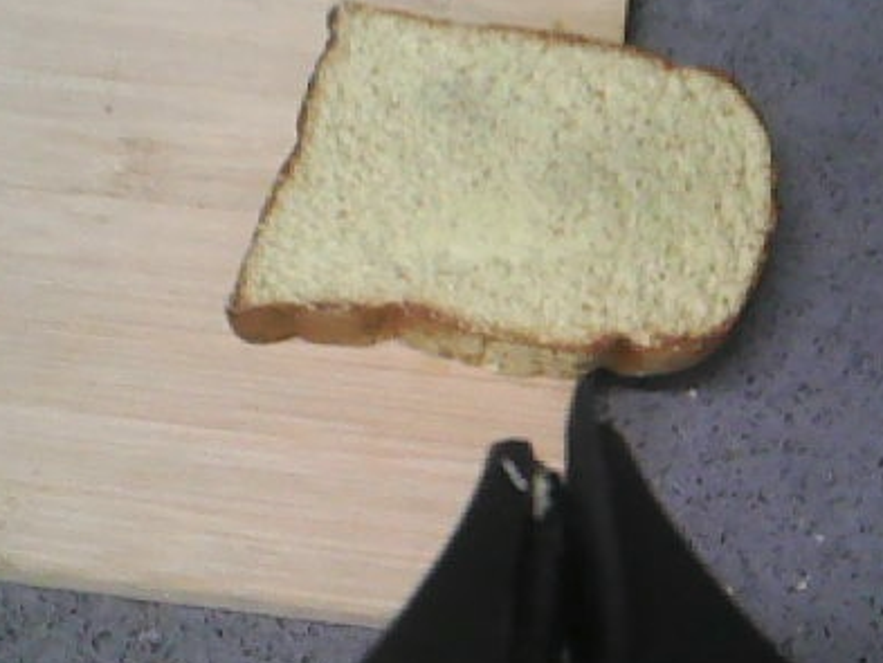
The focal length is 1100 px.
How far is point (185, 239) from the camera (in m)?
0.33
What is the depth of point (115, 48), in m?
0.37
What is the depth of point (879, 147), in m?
0.37
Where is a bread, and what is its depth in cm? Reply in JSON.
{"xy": [517, 201], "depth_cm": 31.5}
